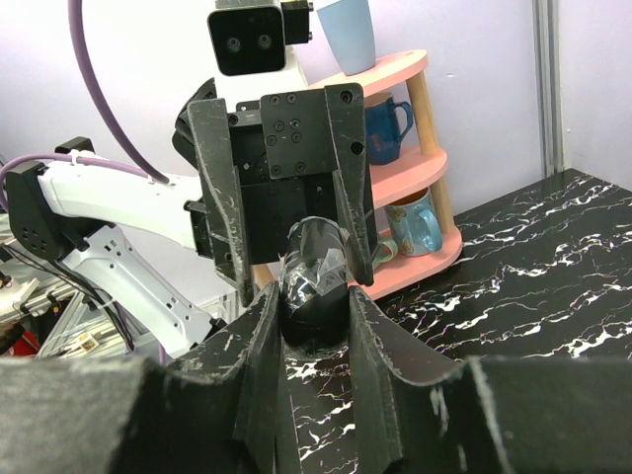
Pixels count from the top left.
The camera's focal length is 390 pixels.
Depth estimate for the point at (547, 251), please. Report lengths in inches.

The point at (547, 251) sits about 25.9 inches away.

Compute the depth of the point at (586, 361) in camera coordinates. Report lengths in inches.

1.3 inches or so.

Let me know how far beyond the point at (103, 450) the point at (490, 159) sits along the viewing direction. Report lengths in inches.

31.9 inches behind.

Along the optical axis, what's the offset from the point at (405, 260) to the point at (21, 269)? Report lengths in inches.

It's 20.2 inches deeper.

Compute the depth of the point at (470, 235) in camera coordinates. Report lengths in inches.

The camera is 30.1 inches from the point at (470, 235).

